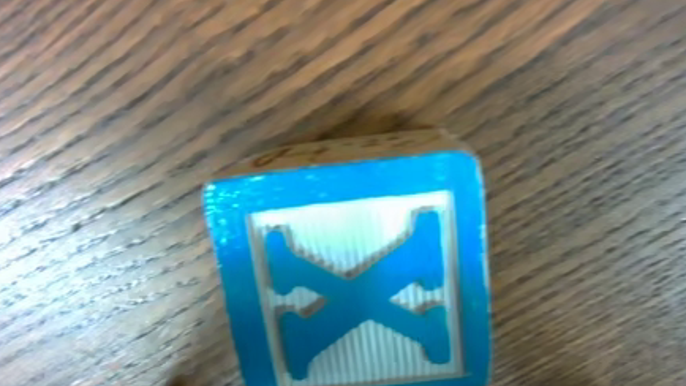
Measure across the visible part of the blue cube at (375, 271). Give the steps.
Real size ~ 2.9 cm
Edge pixels: (223, 289), (486, 258)
Apparent size = sqrt((486 - 223)**2 + (289 - 258)**2) = 265 px
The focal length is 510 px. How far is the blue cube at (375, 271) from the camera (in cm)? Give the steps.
Distance = focal length * real size / apparent size = 510 * 2.9 / 265 = 5.6 cm
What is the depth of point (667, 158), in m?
0.083
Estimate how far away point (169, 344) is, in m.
0.092
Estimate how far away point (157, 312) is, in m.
0.091
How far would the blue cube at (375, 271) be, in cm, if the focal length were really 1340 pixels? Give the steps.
Distance = focal length * real size / apparent size = 1340 * 2.9 / 265 = 14.7 cm
